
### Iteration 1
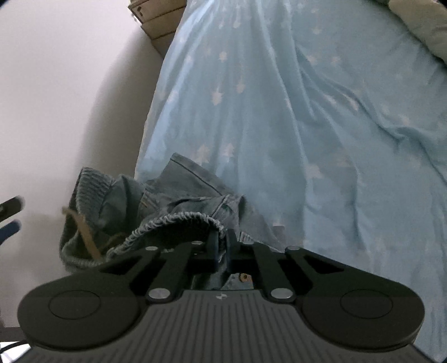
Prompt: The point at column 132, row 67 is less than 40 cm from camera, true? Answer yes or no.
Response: no

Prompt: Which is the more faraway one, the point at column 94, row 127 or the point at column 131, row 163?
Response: the point at column 131, row 163


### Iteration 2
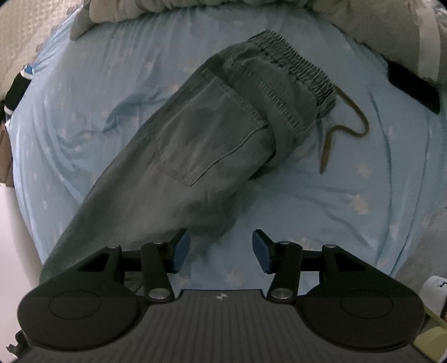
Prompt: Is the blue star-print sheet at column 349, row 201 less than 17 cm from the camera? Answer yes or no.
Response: no

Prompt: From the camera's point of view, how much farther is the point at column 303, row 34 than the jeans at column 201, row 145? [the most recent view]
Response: 5.0 cm

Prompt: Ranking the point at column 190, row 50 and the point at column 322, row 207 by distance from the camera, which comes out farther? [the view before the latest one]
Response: the point at column 190, row 50

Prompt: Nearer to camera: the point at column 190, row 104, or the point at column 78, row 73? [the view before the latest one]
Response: the point at column 190, row 104

